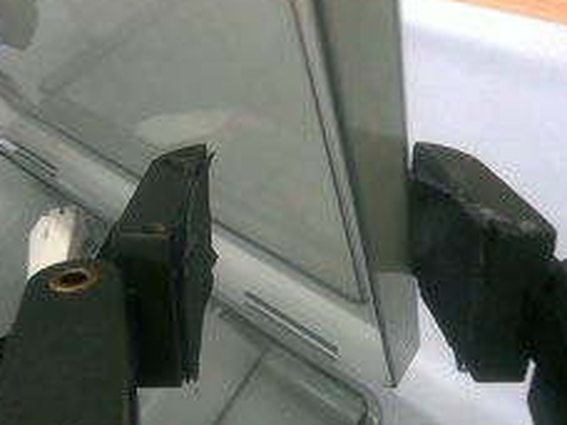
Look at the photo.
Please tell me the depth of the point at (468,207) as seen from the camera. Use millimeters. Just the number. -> 82
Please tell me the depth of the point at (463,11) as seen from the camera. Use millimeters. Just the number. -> 240
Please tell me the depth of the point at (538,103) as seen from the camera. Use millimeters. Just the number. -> 206
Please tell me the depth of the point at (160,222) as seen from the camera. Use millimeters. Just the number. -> 76
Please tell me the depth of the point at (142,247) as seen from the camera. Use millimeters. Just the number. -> 72
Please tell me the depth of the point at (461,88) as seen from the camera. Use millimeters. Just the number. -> 219
